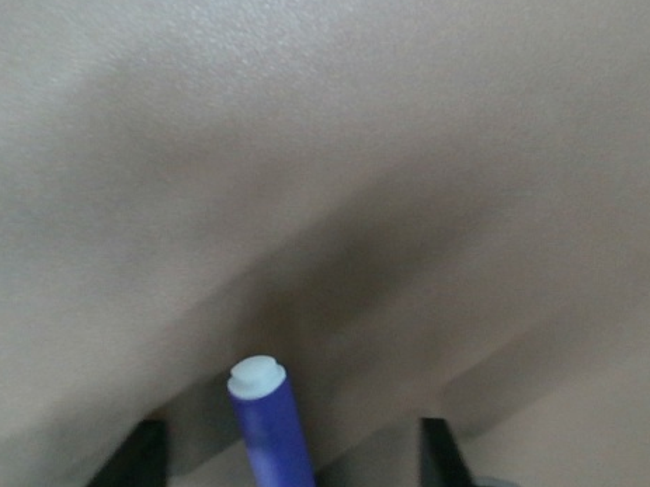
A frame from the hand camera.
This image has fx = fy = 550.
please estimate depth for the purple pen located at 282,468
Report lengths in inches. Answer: About 5.5 inches
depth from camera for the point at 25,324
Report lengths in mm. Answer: About 132 millimetres
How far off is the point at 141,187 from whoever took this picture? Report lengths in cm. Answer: About 12.7 centimetres
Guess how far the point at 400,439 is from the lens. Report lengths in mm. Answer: About 154 millimetres
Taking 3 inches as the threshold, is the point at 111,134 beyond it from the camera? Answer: Yep
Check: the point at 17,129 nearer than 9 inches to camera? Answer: Yep
